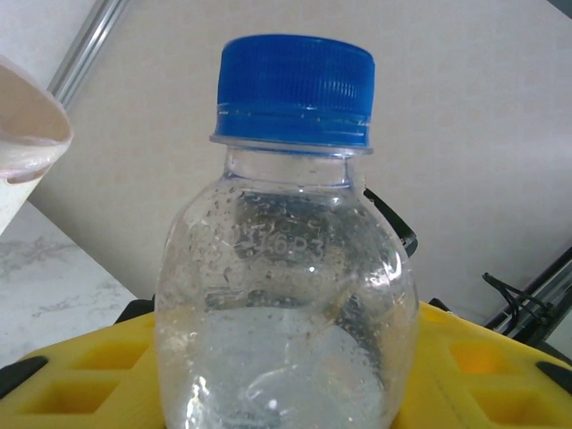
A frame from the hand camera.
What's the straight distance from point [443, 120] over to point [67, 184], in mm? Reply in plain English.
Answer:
Roughly 825 mm.
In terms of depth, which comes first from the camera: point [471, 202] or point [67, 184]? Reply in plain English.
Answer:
Point [471, 202] is nearer the lens.
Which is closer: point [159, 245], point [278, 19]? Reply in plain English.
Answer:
It's point [278, 19].
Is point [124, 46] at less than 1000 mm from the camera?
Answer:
yes
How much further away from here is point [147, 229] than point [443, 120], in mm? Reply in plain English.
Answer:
Around 139 mm, I think.
